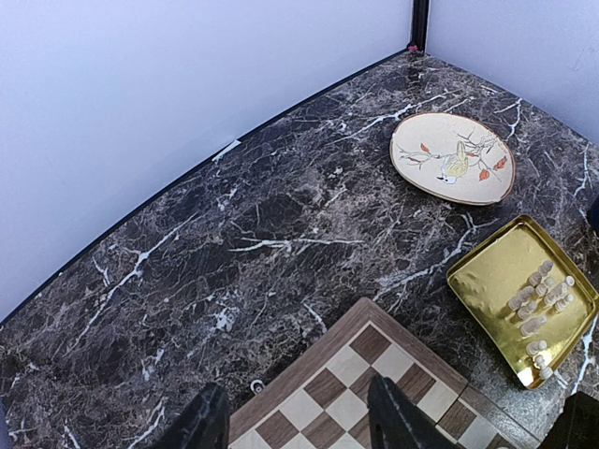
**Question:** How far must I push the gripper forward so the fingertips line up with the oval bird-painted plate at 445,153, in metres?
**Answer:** About 0.387 m, forward only.

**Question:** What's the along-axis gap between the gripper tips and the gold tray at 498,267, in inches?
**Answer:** Around 8.9 in to go.

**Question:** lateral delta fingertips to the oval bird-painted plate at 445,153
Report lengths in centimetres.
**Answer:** 22.9 cm right.

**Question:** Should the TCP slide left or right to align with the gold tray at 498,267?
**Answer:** Right.

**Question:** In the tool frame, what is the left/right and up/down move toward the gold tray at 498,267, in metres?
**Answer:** Go 0.250 m right and 0.096 m down.

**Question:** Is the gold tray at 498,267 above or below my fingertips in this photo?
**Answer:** The gold tray at 498,267 appears above the fingertips in the photo.

